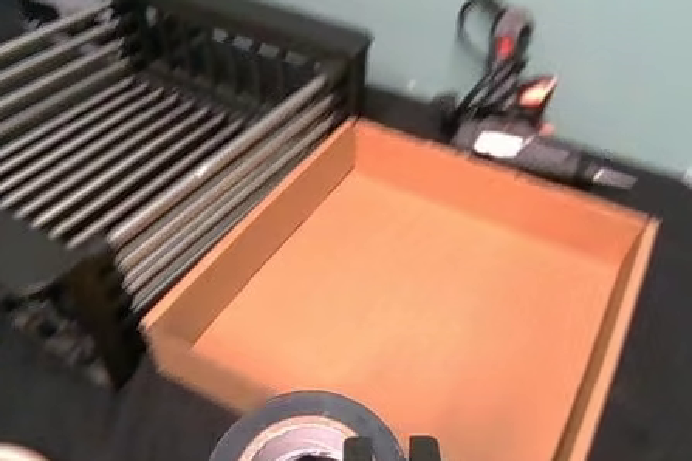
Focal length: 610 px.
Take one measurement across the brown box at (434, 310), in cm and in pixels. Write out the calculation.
Actual size ≈ 20.1 cm
Opposite edges: (241, 223), (608, 388)
Apparent size = √((608 - 241)² + (388 - 223)²) = 402 px
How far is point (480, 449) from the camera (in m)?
0.285
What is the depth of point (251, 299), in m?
0.346
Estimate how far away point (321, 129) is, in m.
0.389
